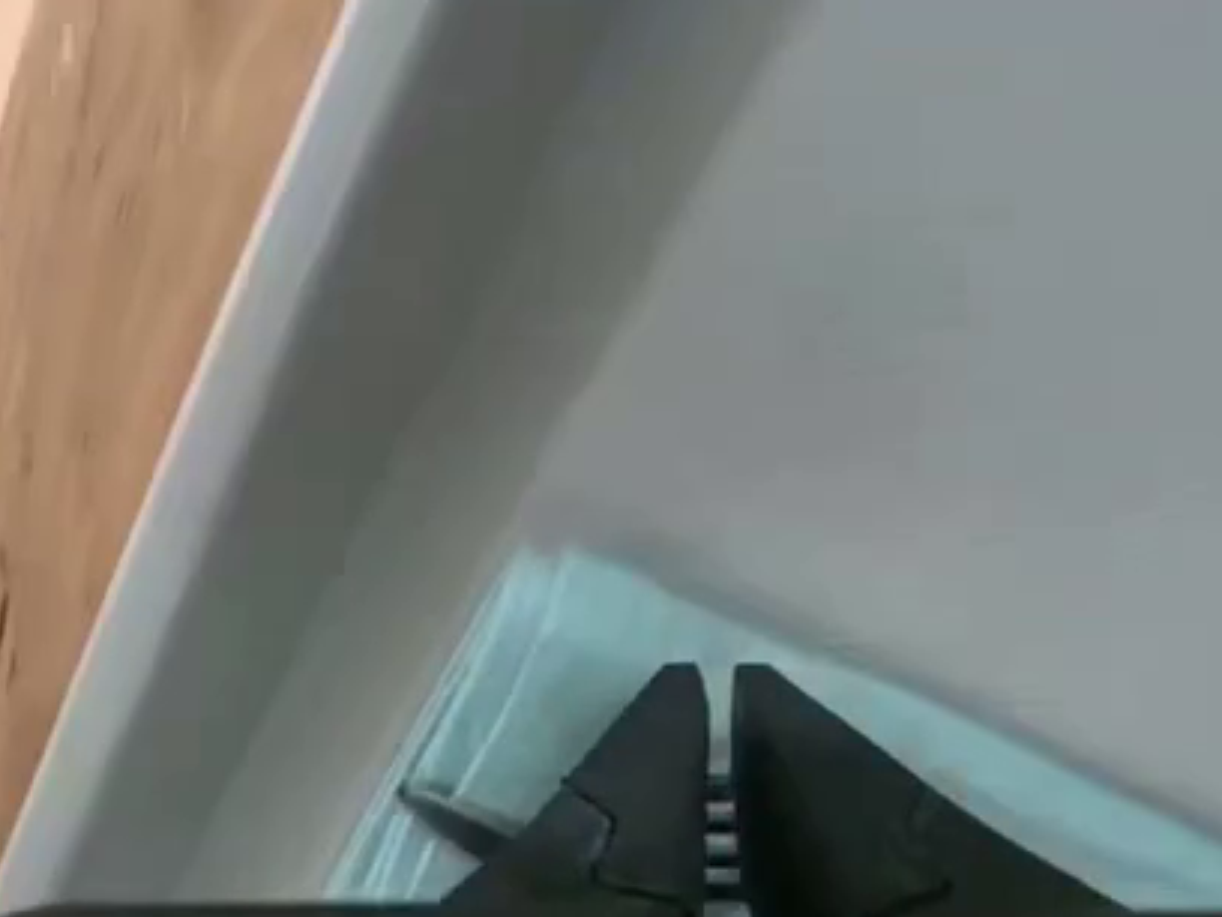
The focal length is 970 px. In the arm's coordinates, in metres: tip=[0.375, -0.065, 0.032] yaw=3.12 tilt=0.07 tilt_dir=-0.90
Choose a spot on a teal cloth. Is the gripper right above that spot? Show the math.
Teal cloth: at (582, 627)
Going straight down, the gripper lands at: (721, 634)
Gap right in the picture ≈ -0.019 m
Gap up in the picture ≈ 0.003 m
Picture right, in the arm's axes = (cos(yaw), sin(yaw)) = (cos(3.12), sin(3.12)) = (-1.000, 0.022)
Picture up, in the arm's axes = (-sin(yaw), cos(yaw)) = (-0.022, -1.000)
Move = gap right · picture right + gap up · picture up = -0.019 · (-1.000, 0.022) + 0.003 · (-0.022, -1.000) = (0.019, -0.003) m
Target = tip + move = (0.375, -0.065) + (0.019, -0.003) = (0.394, -0.068) m
Length of the move = √(0.019² + (-0.003)²) = 0.019 m
Lined up (within 0.02 m)? 0.019 < 0.02, so yes
